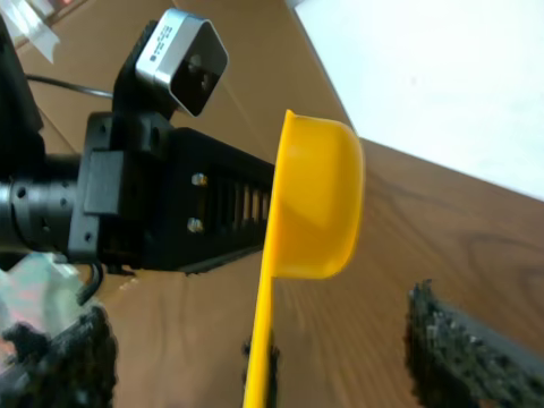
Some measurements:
Seen from the wrist camera, the scoop located at (314,217) is offset from the fingertips by 23 mm to the right.
Seen from the camera, the scoop located at (314,217) lies at a depth of 126 mm.
For the arm to point straight at the scoop located at (314,217), its up/down shift in the gripper's own frame is 14 mm up.
